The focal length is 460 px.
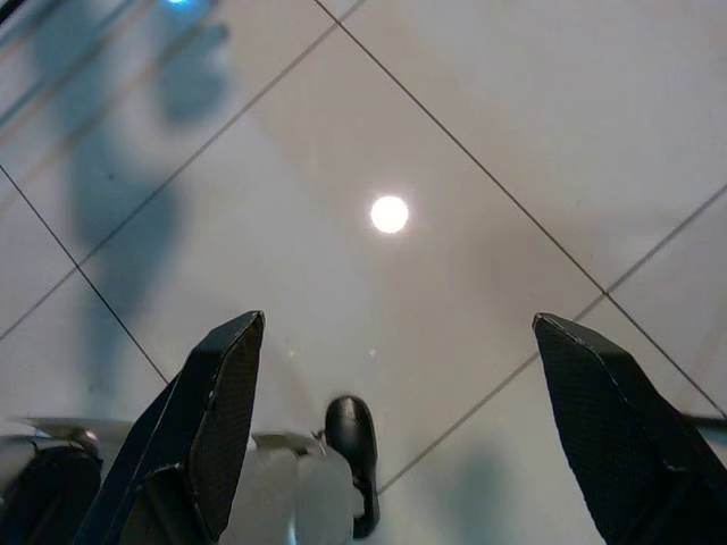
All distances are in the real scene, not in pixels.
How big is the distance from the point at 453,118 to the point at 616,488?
661 mm

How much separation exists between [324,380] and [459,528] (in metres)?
0.267

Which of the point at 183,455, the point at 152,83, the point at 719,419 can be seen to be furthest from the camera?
the point at 152,83

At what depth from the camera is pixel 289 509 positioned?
11.37 inches

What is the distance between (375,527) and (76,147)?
2.592ft

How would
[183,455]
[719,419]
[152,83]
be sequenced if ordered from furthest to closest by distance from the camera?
[152,83]
[719,419]
[183,455]

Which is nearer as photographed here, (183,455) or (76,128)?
(183,455)

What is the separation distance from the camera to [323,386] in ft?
2.109

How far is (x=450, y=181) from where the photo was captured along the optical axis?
2.191 feet

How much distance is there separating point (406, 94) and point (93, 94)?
561mm

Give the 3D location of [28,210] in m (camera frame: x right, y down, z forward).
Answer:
(-0.567, -0.092, 0.768)

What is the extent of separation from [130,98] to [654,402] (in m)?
0.911

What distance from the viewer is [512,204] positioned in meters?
0.655

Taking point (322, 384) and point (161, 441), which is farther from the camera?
point (322, 384)

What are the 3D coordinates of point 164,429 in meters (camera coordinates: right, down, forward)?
(-0.032, 0.026, 0.072)

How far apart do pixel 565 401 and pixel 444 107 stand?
64.9 cm

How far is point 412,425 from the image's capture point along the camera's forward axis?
62.6cm

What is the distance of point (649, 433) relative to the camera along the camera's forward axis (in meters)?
0.071

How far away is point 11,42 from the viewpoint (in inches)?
32.98

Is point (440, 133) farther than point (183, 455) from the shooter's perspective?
Yes

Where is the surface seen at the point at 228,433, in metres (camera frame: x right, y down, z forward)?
(-0.025, 0.032, 0.085)

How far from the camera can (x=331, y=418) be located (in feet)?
2.047

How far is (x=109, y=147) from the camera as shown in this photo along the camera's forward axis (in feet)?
2.575
